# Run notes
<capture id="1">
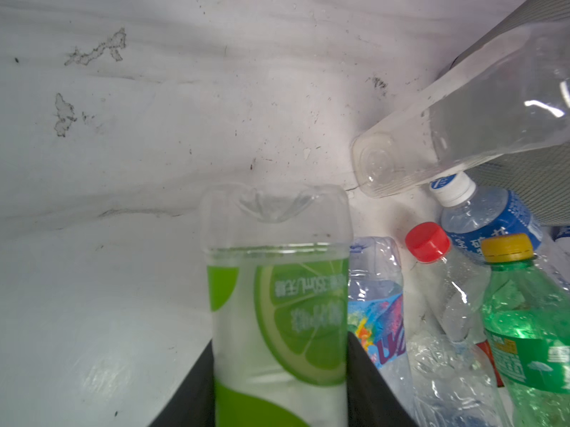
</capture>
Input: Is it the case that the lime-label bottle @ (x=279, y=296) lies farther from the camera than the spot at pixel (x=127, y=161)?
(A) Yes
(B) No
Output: B
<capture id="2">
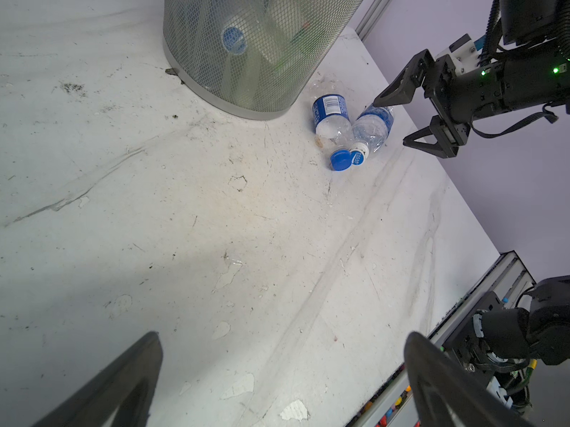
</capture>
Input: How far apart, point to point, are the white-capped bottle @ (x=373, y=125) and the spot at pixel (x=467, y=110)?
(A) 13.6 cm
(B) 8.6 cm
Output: A
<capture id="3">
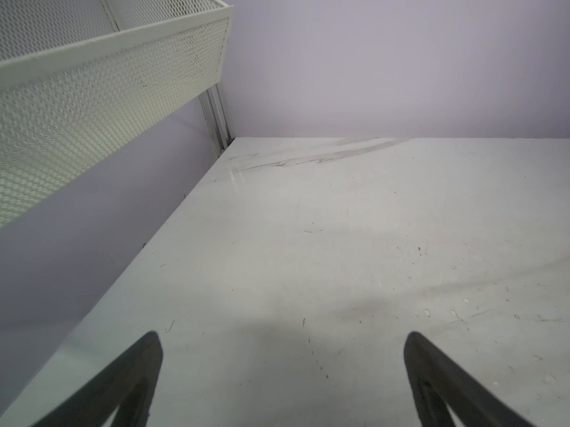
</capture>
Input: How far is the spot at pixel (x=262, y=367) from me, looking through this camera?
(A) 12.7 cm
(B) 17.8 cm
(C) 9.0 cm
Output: B
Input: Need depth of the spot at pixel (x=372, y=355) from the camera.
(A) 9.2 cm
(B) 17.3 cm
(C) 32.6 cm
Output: B
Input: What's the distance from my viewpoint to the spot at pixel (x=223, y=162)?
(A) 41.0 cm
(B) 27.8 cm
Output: A
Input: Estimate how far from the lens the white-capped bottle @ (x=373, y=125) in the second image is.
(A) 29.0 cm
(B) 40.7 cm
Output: B
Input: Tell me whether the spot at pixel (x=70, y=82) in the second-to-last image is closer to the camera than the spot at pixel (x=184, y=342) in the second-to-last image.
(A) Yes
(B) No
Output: B
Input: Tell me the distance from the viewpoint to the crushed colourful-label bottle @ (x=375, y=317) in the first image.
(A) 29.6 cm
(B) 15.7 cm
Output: B
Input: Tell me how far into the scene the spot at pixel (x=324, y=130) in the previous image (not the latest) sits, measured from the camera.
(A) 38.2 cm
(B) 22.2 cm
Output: A
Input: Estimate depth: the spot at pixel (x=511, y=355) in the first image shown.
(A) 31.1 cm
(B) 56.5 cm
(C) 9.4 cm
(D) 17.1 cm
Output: D
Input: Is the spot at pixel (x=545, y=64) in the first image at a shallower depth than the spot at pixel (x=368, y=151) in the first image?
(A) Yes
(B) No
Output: A
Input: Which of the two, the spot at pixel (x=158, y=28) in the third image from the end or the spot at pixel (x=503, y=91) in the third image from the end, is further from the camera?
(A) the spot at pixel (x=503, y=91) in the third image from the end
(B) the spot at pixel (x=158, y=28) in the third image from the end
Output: B
